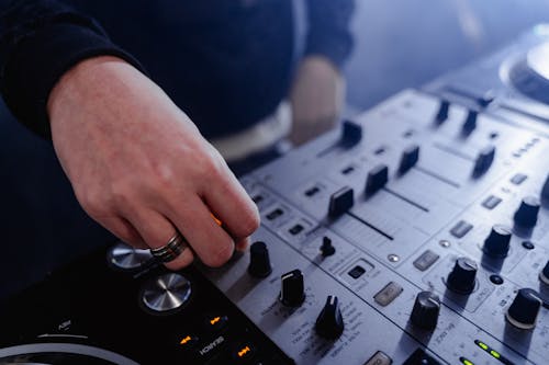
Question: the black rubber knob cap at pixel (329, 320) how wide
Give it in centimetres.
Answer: Something like 1.2 centimetres.

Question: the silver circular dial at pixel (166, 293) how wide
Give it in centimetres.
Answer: Something like 2.4 centimetres.

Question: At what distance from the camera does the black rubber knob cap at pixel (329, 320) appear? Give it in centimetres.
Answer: Its depth is about 27.5 centimetres.

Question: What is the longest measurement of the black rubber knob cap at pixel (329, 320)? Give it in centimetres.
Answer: That's around 1.9 centimetres.

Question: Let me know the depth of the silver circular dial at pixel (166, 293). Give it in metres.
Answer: 0.299 metres from the camera.

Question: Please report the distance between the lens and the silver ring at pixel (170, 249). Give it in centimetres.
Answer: About 29.4 centimetres from the camera.

